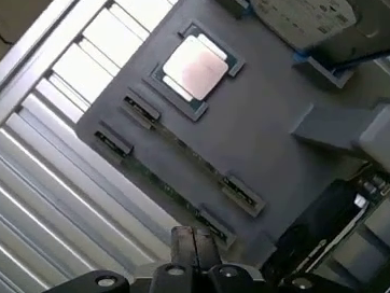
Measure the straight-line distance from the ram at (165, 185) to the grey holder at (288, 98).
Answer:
Roughly 126mm
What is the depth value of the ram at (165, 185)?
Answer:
Roughly 359mm
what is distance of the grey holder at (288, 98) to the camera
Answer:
Roughly 360mm
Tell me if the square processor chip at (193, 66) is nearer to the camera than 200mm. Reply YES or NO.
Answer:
NO
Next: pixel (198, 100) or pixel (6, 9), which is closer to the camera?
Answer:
Pixel (198, 100)
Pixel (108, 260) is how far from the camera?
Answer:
Roughly 369mm
